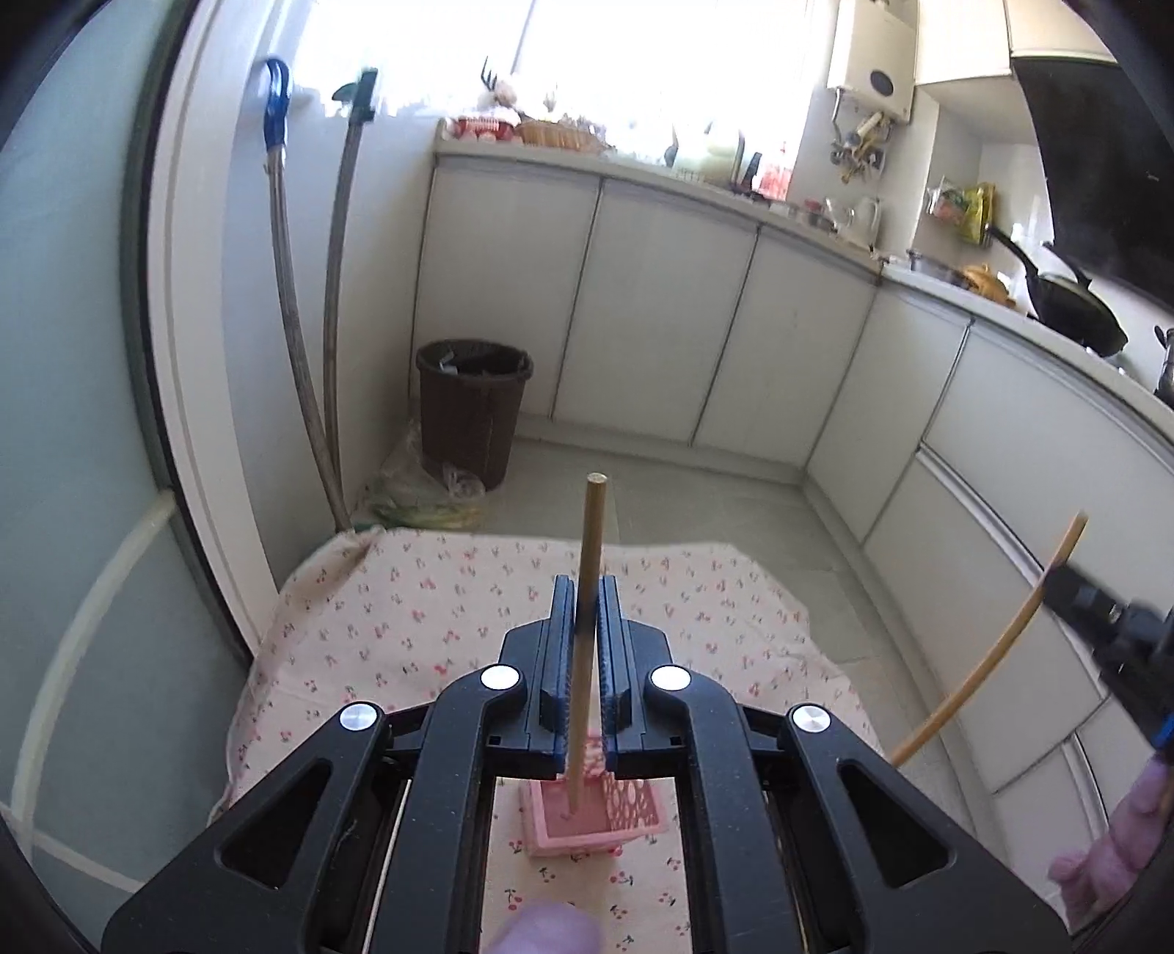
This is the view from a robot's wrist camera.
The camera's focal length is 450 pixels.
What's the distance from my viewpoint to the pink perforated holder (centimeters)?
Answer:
25.5cm
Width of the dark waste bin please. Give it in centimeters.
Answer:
21.4cm
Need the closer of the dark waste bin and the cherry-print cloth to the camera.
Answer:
the cherry-print cloth
